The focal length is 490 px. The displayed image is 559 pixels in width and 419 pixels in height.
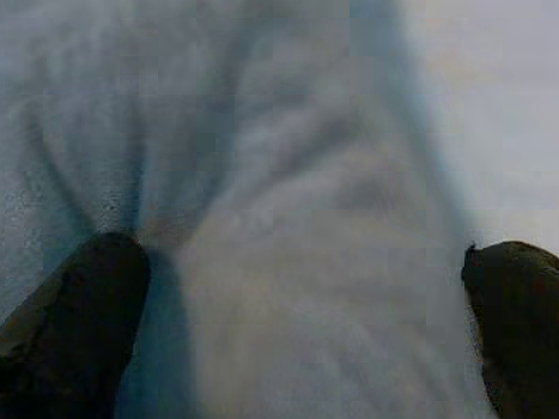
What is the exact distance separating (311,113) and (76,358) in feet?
0.22

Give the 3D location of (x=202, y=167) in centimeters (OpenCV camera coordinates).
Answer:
(-1.6, -0.9, 10.4)

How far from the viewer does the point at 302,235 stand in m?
0.10

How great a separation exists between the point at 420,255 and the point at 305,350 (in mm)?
32

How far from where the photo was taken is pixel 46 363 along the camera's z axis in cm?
6.2

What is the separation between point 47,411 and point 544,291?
0.08m

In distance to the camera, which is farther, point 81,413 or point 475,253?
point 475,253

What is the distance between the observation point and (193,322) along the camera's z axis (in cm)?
9.5

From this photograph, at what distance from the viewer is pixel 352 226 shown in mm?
102

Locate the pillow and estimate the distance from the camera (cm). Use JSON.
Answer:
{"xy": [285, 302], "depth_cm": 9.4}

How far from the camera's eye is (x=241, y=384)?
8.5 cm

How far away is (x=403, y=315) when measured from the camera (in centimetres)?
10.0

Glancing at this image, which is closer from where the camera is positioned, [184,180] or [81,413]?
[81,413]

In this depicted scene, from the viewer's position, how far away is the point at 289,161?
0.341 ft

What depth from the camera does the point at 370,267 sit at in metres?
0.10

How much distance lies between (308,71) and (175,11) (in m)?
0.03

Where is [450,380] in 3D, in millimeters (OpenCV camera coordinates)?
(31, 31, 87)
